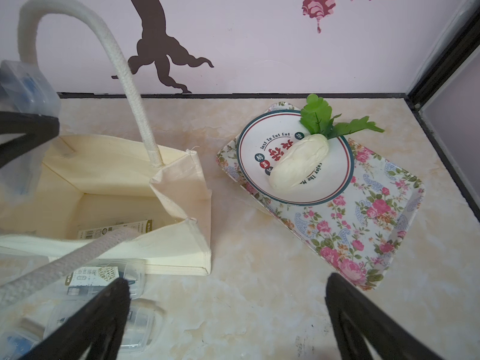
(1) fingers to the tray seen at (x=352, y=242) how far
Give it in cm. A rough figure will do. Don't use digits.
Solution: twenty-eight centimetres
